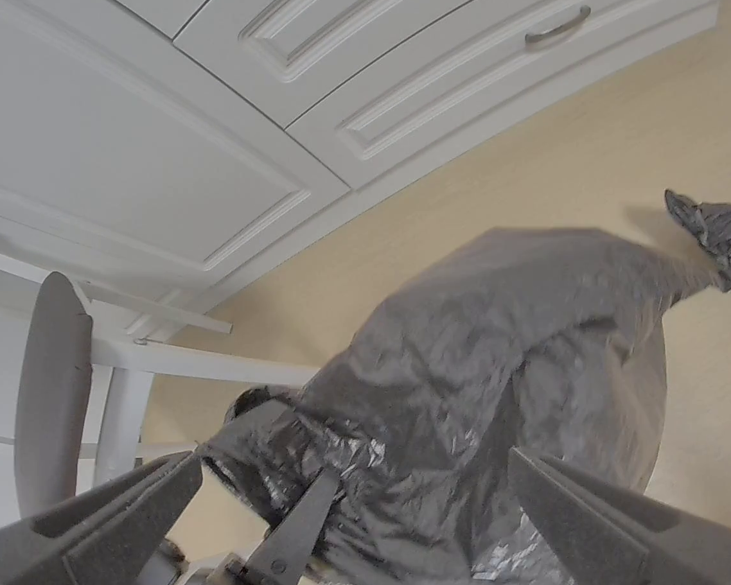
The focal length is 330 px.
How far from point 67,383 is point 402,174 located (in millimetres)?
562

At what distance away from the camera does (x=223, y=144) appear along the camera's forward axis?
16.13 inches

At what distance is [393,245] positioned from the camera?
59.9 centimetres

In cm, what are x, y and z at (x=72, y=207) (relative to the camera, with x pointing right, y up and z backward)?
(-45.6, 13.5, -39.9)

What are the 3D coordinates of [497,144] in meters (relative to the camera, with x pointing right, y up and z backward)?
(0.233, 0.257, -0.535)

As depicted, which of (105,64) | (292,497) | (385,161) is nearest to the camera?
(292,497)

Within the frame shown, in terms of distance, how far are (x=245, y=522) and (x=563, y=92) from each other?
104.7 cm

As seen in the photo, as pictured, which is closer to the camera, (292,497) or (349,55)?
(292,497)

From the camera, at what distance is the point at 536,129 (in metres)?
0.502

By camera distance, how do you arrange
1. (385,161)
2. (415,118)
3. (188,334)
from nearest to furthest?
1. (415,118)
2. (385,161)
3. (188,334)

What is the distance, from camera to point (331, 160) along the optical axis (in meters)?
0.494

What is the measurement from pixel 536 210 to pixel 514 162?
0.098 metres

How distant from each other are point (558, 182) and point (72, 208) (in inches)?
30.17

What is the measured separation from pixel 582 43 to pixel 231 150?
54.5cm

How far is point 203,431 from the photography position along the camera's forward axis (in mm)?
754

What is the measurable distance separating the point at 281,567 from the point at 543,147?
0.623 meters

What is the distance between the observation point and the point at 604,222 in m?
0.420

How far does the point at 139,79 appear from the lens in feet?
0.941

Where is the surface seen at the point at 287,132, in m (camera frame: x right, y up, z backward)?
(-0.106, 0.221, -0.424)

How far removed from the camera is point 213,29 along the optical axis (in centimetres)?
27.0

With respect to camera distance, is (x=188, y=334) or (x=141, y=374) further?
(x=188, y=334)

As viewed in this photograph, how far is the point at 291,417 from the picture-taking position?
0.614ft

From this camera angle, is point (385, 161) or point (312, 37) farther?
point (385, 161)
